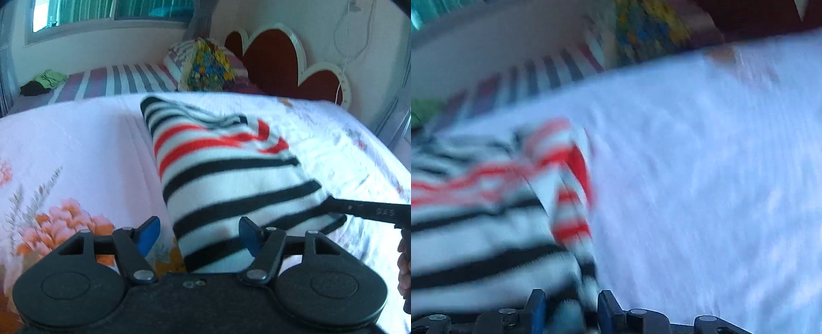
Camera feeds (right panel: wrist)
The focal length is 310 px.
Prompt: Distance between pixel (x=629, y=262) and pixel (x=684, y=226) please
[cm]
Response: 5.2 centimetres

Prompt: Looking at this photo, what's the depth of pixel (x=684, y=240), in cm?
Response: 22.2 centimetres

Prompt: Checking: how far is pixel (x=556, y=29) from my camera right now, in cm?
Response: 167.1 centimetres

